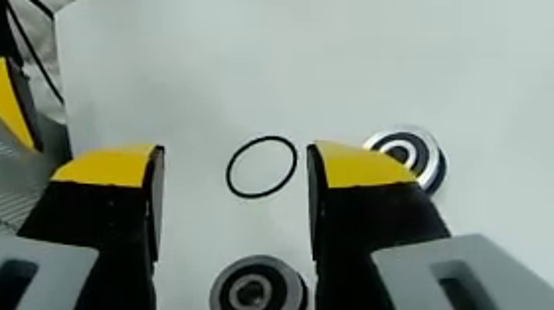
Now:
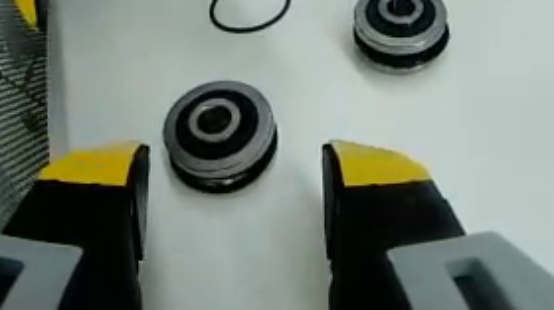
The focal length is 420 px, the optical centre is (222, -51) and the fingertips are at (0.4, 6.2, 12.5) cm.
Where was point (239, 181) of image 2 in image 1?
out of view
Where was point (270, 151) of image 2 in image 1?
[301, 308]
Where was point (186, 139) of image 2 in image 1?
out of view
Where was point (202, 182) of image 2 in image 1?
out of view
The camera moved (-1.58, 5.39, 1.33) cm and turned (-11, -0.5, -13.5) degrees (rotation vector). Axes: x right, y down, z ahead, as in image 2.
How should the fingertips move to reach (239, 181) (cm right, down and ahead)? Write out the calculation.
Match in image 1: out of view, so can't triangulate
Depth by eye ~ 13.3 cm
Right of the camera ~ 0.6 cm
Down from the camera ~ 8.2 cm
From the fingertips = (right, down, depth) - fingertips = (0.6, 8.2, 13.3) - (0.4, 6.2, 12.5) = (0.2, 2.0, 0.8) cm
Between the fingers? no
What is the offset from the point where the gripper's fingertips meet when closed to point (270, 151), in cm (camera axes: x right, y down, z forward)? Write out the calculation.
Match in image 1: (301, 308)
Lens distortion: too large to triangulate
Depth by eye ~ 14.0 cm
Right of the camera ~ 1.7 cm
Down from the camera ~ 7.4 cm
From the fingertips = (right, down, depth) - fingertips = (1.7, 7.4, 14.0) - (0.4, 6.2, 12.5) = (1.3, 1.2, 1.5) cm
Between the fingers? maybe
